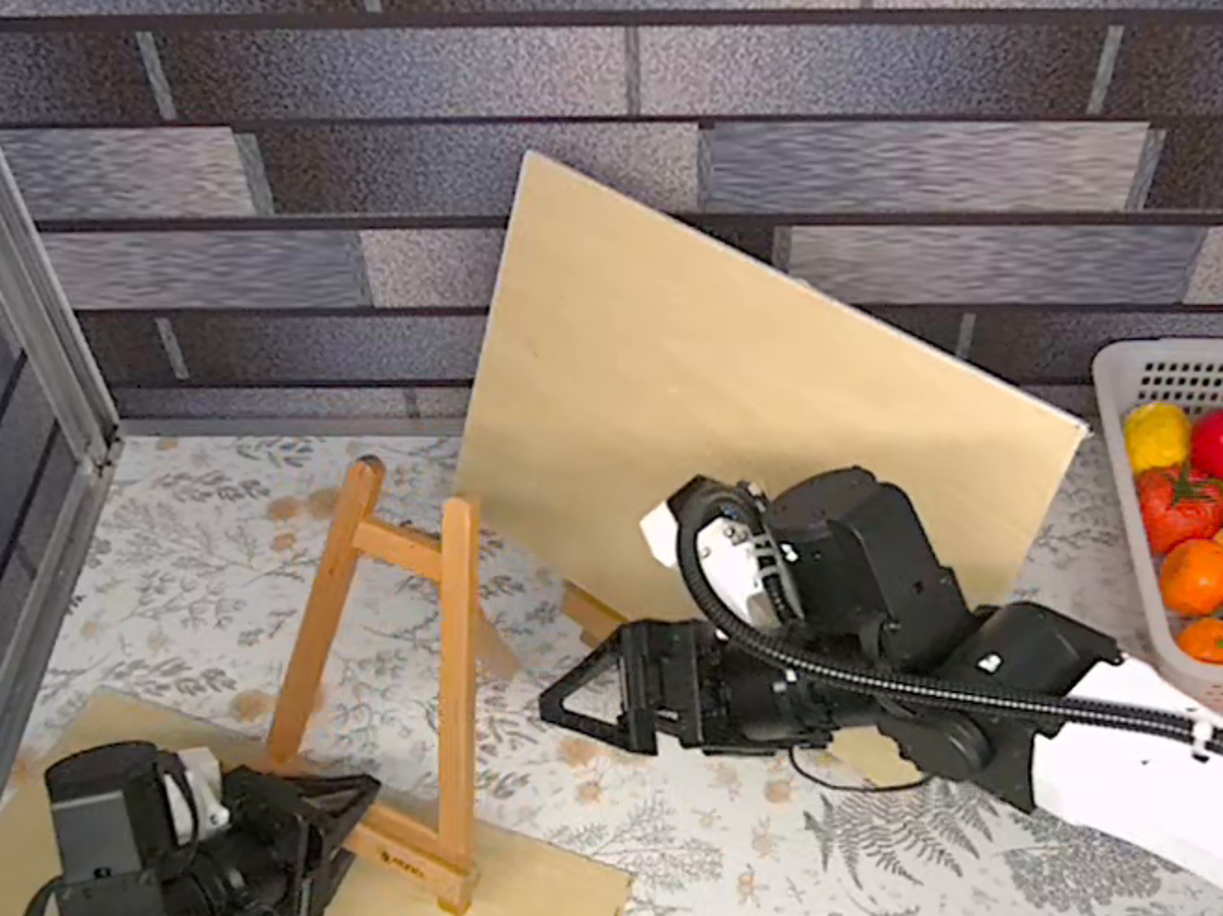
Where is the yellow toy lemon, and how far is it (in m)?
(1155, 435), 1.137 m
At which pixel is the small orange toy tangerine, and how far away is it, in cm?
(1197, 575), 105.9 cm
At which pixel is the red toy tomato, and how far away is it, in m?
(1175, 515), 1.092 m
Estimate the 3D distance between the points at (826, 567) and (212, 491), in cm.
74.8
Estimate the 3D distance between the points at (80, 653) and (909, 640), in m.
0.746
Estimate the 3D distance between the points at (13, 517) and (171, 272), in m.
0.252
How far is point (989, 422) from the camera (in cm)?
82.2
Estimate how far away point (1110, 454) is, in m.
1.078
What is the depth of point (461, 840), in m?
0.838
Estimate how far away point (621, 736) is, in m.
0.673
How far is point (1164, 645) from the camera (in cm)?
96.1
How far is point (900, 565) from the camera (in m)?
0.609
